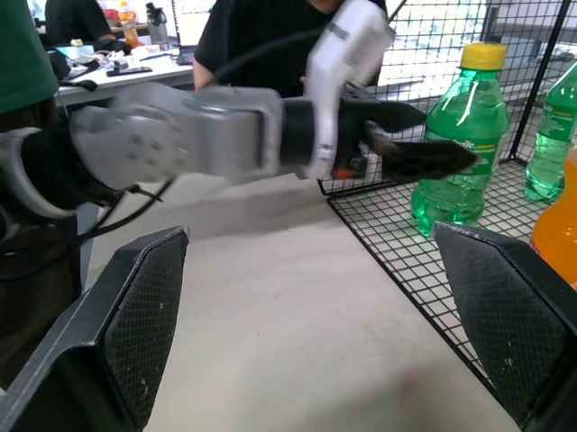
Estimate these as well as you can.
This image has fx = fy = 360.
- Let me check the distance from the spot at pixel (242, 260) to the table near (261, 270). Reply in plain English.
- The real-world distance between the spot at pixel (242, 260) and the table near (261, 270) is approximately 2.2 centimetres.
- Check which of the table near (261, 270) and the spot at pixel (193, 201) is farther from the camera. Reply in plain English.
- Depth comparison of the table near (261, 270) and the spot at pixel (193, 201): the farther is the spot at pixel (193, 201).
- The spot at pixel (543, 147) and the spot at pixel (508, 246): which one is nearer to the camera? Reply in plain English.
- The nearer to the camera, of the spot at pixel (543, 147) and the spot at pixel (508, 246), is the spot at pixel (508, 246).
